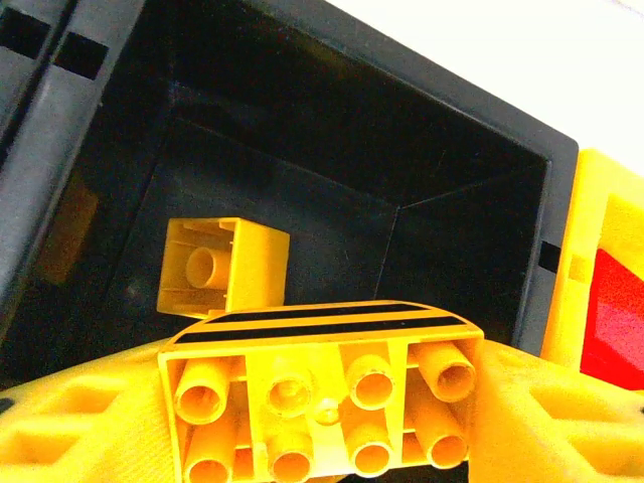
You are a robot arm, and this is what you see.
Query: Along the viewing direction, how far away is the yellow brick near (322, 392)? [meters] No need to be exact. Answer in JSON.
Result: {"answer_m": 0.08}
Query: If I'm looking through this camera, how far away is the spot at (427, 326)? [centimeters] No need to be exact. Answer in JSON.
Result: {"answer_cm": 8}
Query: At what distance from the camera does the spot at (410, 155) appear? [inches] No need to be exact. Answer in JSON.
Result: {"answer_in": 5}
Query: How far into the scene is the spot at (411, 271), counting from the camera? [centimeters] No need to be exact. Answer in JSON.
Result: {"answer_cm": 15}
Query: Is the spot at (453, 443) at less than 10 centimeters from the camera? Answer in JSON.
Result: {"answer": true}
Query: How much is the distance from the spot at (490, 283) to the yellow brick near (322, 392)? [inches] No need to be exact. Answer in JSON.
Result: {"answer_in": 2}
